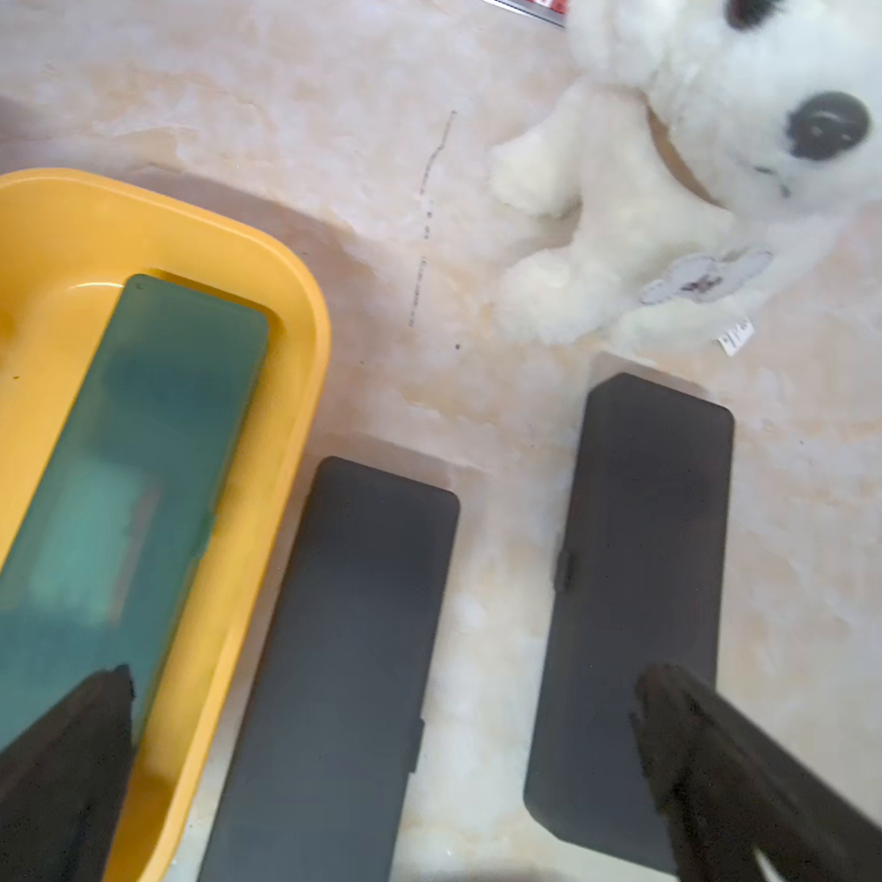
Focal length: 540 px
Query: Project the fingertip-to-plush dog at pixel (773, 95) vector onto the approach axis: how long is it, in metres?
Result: 0.11 m
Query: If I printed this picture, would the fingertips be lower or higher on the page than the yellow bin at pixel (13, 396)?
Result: Lower
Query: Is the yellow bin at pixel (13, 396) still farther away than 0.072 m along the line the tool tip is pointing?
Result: Yes
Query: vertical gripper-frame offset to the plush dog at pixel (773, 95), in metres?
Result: Up 0.09 m
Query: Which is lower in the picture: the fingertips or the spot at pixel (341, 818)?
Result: The spot at pixel (341, 818)
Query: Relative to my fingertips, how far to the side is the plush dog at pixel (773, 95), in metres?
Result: Right 0.11 m
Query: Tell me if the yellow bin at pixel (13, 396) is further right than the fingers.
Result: No
